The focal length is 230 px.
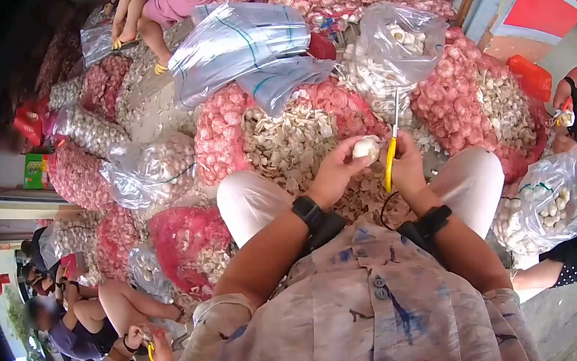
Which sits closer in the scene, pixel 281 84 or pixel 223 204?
pixel 223 204

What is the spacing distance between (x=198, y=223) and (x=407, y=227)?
817 mm

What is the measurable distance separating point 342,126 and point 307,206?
0.467 m

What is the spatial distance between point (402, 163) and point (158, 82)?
61.85 inches

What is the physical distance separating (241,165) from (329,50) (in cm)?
63.4

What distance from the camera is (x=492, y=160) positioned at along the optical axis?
306 mm

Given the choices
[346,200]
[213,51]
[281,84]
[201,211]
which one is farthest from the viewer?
[201,211]

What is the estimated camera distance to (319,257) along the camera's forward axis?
1.073 feet

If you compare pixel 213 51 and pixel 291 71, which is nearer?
pixel 291 71

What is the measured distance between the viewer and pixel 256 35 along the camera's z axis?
2.614 ft

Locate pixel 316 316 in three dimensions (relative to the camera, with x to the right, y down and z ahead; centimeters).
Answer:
(2.1, 11.7, 16.9)

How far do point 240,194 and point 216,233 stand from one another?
521 millimetres

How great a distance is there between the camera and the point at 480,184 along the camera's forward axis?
0.311 m

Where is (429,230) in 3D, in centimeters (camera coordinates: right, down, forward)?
(23.7, 8.1, 32.2)

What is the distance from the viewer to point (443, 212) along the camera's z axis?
0.304 m

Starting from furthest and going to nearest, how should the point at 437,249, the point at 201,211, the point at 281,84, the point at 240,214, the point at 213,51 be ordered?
the point at 201,211, the point at 213,51, the point at 281,84, the point at 240,214, the point at 437,249

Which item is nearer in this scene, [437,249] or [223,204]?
[437,249]

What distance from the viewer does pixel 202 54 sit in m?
0.867

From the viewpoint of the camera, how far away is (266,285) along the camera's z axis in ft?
1.049

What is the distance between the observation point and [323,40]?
2.814ft

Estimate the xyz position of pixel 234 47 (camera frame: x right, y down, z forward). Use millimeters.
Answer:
(-246, -570, 834)

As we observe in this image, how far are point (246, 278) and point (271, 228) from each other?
3.59 inches

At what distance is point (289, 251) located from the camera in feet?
1.096
